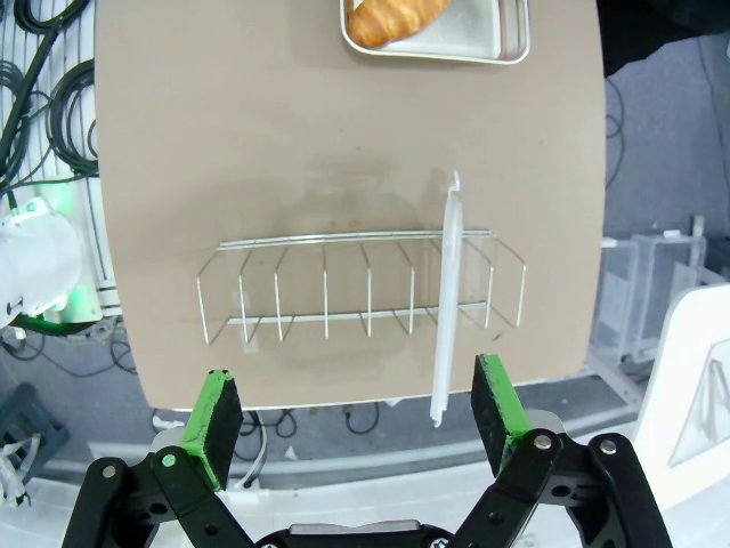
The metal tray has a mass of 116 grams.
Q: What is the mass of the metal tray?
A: The metal tray has a mass of 116 grams.
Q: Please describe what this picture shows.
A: The picture shows a tan tabletop viewed from above, holding a wire rack with a thin white object standing in it and a metal tray with a croissant, while black gripper fingers with green edges appear in the foreground.
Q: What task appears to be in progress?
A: Handling a plate or similar flat item in a rack
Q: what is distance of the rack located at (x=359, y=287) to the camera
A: Approx. 458mm
